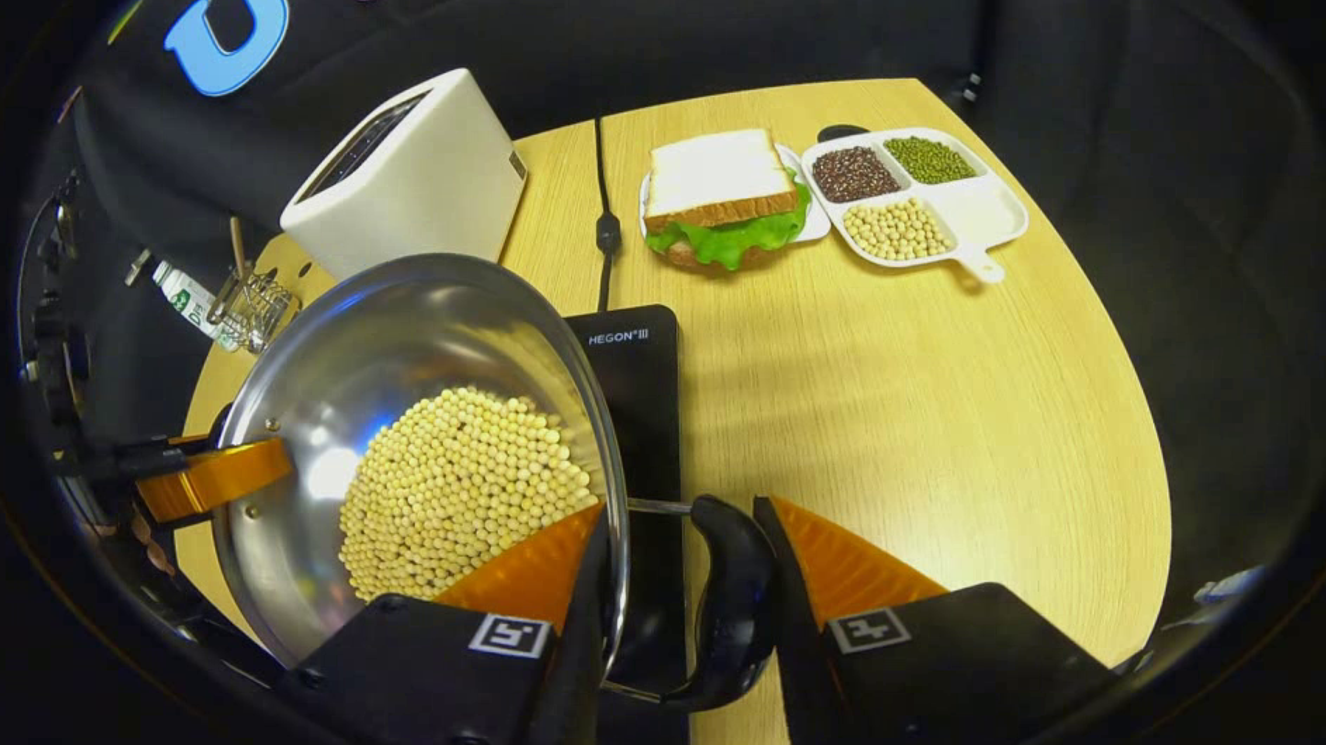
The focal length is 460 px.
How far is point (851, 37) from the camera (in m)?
0.545
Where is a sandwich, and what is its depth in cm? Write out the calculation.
Position in the image: (727, 198)
Endpoints: (644, 213), (806, 189)
Size in pixels = √((806 − 644)² + (213 − 189)²) = 164 px
Physical size ≈ 10.5 cm
Depth = focal length × physical size / size in pixels = 460 × 10.5 / 164 = 29.5 cm
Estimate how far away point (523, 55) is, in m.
0.533
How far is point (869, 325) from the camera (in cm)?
25.4
